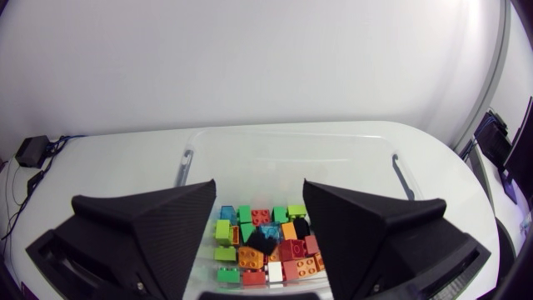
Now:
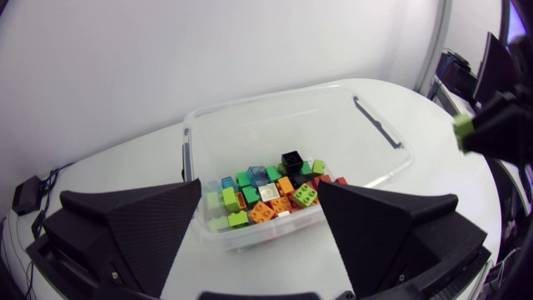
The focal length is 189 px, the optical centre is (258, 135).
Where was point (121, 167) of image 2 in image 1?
[127, 156]
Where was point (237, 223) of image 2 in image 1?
[223, 259]
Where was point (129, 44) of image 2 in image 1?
[161, 33]
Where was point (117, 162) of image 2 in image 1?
[125, 149]
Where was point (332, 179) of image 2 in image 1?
hidden
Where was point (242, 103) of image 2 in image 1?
[262, 135]
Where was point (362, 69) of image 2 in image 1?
[404, 114]
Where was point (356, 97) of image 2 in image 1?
[395, 156]
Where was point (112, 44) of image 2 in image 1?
[143, 29]
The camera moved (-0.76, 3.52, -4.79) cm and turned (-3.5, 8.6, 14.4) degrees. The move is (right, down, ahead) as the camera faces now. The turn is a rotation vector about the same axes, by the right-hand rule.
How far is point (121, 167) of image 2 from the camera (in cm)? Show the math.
In image 1: (127, 156)
Lens distortion: too large to triangulate
Depth by eye ~ 39.7 cm
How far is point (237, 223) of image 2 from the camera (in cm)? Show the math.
In image 1: (223, 259)
Lens distortion: too large to triangulate
Depth by eye ~ 27.9 cm
